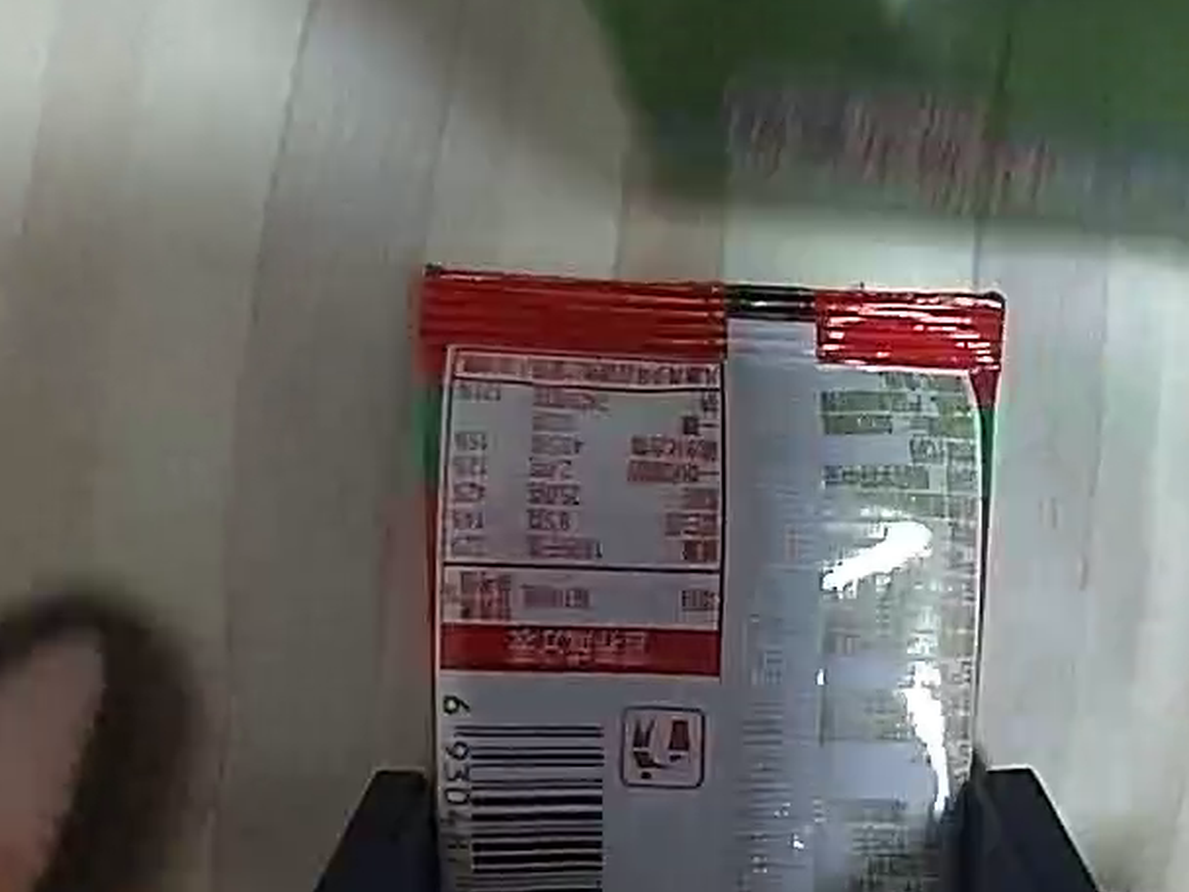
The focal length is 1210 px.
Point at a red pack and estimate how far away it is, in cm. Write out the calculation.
Pixel: (704, 550)
Endpoints: (447, 862), (943, 884)
Size in the image = sqrt((943 - 447)**2 + (884 - 862)**2) = 496 px
Real size ~ 4.8 cm
Depth = focal length * real size / size in the image = 1210 * 4.8 / 496 = 11.7 cm
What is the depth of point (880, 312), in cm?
11.6
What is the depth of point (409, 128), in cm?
12.3
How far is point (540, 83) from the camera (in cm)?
12.4
